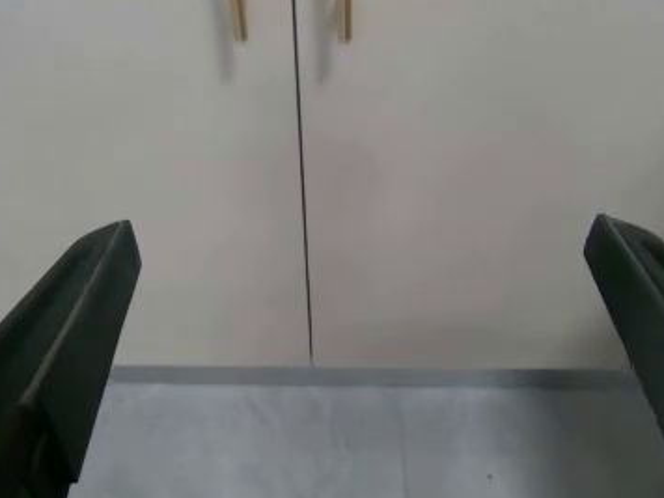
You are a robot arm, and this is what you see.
The cabinet doors @ 286,127 lies at a distance from the surface at 112,2 of about seven inches.
The surface at 166,452 lies at a distance from the surface at 321,316 of about eleven inches.
The surface at 81,47 lies at a distance from the surface at 181,38 of about three inches.
